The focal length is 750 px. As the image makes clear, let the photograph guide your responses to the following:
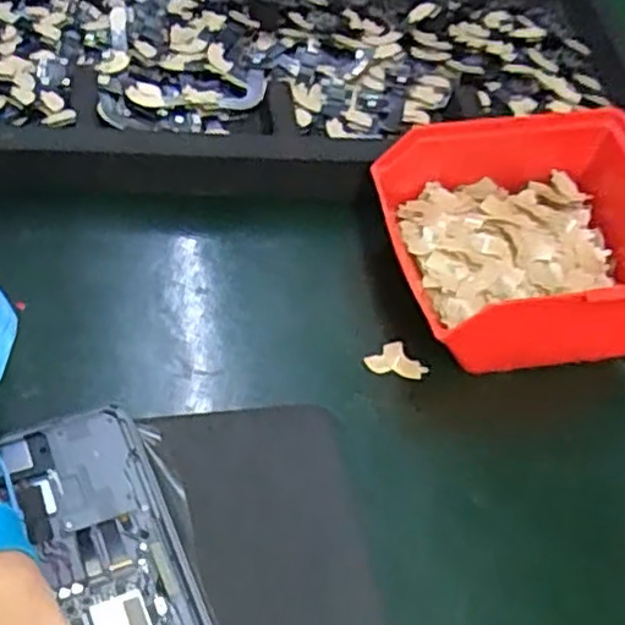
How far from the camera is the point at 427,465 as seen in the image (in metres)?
0.374

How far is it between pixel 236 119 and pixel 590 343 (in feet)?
0.777

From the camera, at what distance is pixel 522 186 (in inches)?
18.12

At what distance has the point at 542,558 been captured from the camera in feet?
1.157

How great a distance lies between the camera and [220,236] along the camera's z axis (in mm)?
419

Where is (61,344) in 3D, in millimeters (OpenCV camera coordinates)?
(-126, 16, 364)

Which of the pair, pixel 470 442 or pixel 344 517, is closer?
pixel 344 517

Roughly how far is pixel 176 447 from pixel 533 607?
17.1 cm

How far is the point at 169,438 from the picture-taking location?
322mm

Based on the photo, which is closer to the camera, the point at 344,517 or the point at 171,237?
the point at 344,517

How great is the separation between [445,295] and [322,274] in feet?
0.211

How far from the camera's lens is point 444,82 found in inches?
20.55

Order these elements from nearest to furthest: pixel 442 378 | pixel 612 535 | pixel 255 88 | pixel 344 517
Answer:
pixel 344 517 → pixel 612 535 → pixel 442 378 → pixel 255 88

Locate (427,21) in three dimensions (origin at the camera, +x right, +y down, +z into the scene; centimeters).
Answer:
(7.0, -18.9, 55.2)

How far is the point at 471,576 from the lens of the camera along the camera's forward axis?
33.7 cm

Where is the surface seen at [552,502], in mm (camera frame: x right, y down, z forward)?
(111, 92, 374)

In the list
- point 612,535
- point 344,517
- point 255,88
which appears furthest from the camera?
point 255,88

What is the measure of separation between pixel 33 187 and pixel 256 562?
24.7 centimetres

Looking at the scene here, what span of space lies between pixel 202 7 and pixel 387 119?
0.496ft

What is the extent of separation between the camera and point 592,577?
1.152ft

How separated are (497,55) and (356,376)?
26.6 centimetres

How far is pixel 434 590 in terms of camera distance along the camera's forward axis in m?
0.325

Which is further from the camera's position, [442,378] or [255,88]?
[255,88]
